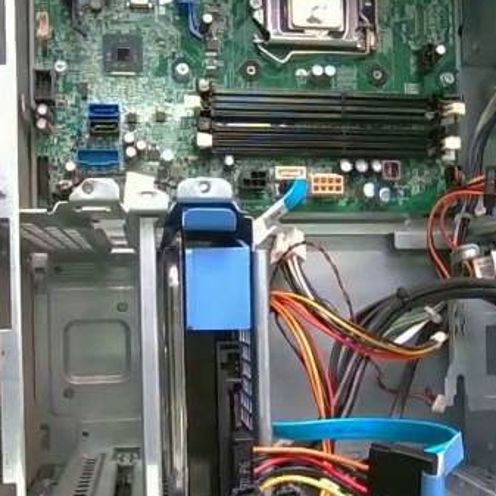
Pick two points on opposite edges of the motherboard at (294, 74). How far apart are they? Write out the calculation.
Physical size ~ 24.6 cm
Edge pixels: (34, 74), (455, 74)
Apparent size = 455 - 34 = 421 px
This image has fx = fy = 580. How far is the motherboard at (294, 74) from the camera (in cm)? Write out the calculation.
Depth = focal length * physical size / apparent size = 580 * 24.6 / 421 = 33.9 cm
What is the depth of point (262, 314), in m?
0.20
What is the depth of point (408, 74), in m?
0.35
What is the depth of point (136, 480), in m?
0.28
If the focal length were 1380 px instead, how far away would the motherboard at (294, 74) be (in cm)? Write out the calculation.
Depth = focal length * physical size / apparent size = 1380 * 24.6 / 421 = 80.6 cm
